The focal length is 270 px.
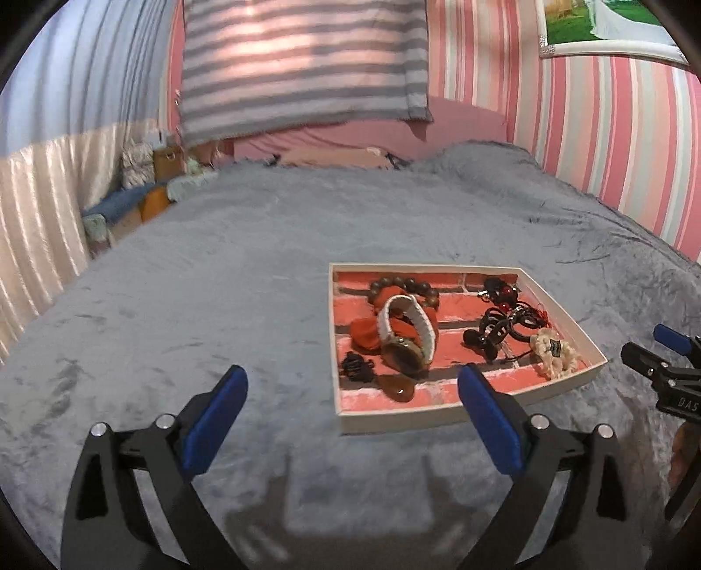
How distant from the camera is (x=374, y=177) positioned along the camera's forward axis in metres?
1.163

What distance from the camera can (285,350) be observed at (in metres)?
0.277

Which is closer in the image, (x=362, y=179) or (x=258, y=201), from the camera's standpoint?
(x=258, y=201)

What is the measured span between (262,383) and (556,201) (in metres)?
0.975

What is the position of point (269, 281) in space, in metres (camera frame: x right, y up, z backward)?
(-0.125, 0.010, -0.395)

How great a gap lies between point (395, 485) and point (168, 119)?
2493 mm

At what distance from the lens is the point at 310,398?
229 millimetres

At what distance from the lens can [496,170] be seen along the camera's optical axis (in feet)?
3.635

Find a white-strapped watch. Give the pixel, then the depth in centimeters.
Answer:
(405,333), 25.6 centimeters

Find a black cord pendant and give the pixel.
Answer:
(357, 366)

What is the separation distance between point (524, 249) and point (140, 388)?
2.538ft

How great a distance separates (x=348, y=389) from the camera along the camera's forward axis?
24.0 centimetres

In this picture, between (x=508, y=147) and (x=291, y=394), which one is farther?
(x=508, y=147)

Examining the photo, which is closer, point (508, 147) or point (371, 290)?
point (371, 290)

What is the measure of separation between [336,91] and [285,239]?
147.1 cm

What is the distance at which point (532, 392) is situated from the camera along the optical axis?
0.653ft

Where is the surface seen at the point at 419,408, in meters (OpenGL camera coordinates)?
(0.051, -0.091, -0.185)

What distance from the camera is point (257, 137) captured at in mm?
1553

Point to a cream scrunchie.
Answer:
(552, 353)

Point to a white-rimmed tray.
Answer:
(460, 415)

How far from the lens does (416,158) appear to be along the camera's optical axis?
167.8 centimetres
